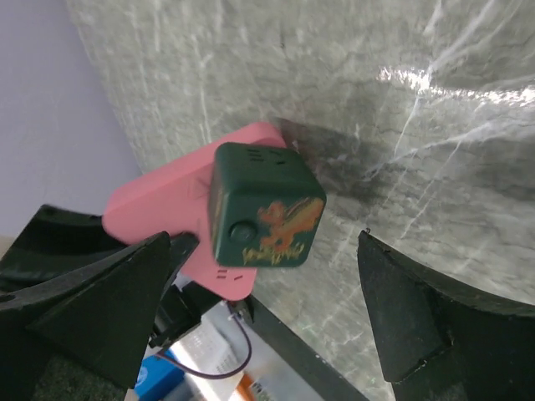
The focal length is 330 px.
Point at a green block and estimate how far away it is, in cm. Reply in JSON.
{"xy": [266, 202], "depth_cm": 16.4}
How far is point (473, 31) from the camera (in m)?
0.120
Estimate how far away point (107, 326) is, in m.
0.095
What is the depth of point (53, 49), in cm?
55.3
